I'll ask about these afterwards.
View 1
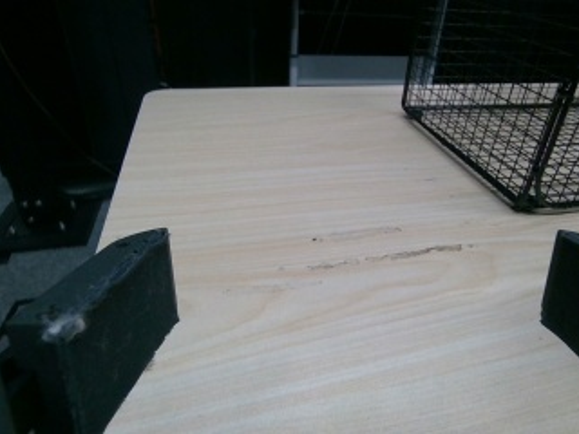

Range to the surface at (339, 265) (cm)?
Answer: 21.3 centimeters.
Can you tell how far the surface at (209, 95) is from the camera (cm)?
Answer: Approximately 45.7 centimeters.
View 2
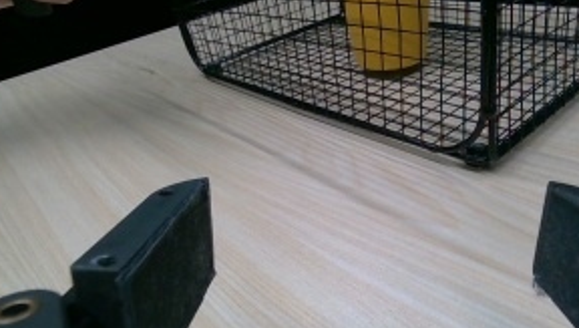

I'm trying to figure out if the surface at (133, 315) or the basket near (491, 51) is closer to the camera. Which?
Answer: That would be the surface at (133, 315).
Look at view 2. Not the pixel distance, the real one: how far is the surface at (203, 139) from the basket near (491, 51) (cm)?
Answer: 20.5 centimeters or so.
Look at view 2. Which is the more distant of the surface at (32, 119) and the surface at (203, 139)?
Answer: The surface at (32, 119) is the farther one.
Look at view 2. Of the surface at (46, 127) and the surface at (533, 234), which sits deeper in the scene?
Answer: It would be the surface at (46, 127).
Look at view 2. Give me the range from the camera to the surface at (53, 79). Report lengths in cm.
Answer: I'd estimate 54.0 centimeters.
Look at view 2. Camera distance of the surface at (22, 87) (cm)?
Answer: Roughly 52.8 centimeters.
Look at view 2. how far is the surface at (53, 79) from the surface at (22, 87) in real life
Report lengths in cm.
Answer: Just about 3.2 centimeters.
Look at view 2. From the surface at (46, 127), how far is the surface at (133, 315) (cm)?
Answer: Just about 38.9 centimeters.
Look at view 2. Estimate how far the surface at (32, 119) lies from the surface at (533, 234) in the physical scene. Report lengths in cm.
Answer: Straight line: 42.7 centimeters.
